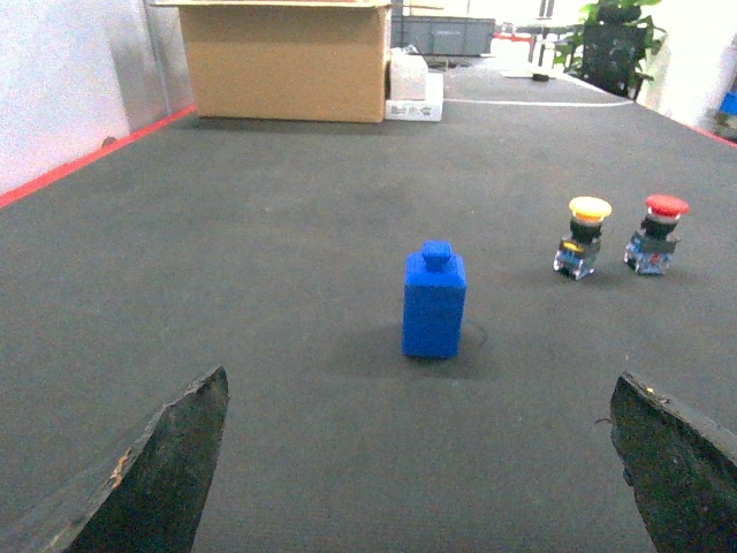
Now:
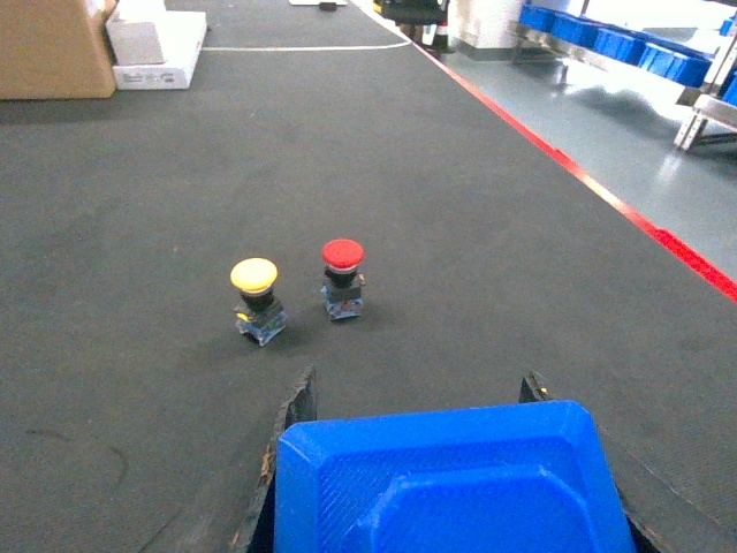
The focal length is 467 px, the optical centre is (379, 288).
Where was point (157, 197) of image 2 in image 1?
[442, 181]
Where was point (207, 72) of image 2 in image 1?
[449, 113]
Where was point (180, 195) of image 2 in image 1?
[460, 182]
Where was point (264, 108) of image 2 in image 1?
[510, 137]
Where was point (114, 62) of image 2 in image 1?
[387, 97]
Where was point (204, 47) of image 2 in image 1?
[443, 98]
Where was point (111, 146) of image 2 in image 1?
[392, 150]
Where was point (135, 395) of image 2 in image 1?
[476, 292]
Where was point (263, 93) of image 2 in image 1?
[505, 127]
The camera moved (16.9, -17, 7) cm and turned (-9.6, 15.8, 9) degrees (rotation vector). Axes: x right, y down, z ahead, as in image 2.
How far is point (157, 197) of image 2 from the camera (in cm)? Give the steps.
In image 1: (442, 181)
Lens distortion: small
Without the rotation = (442, 181) rotated by (9.6, -15.8, -9) degrees = (287, 95)
Shift in x = 287 - 157 = 130 px
Pixels from centre = 287 - 379 = -92 px
Depth = (focal length × move right - pixels from centre × move ahead) / shift = (467 × 16.9 - (-92) × 7) / 130 = (7892.3 - (-644)) / 130 = 8536.3 / 130 = 65.7 cm
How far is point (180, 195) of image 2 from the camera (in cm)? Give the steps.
In image 1: (460, 182)
Lens distortion: small
Without the rotation = (460, 182) rotated by (9.6, -15.8, -9) degrees = (306, 94)
Shift in x = 306 - 180 = 126 px
Pixels from centre = 306 - 379 = -73 px
Depth = (focal length × move right - pixels from centre × move ahead) / shift = (467 × 16.9 - (-73) × 7) / 126 = (7892.3 - (-511)) / 126 = 8403.3 / 126 = 66.7 cm
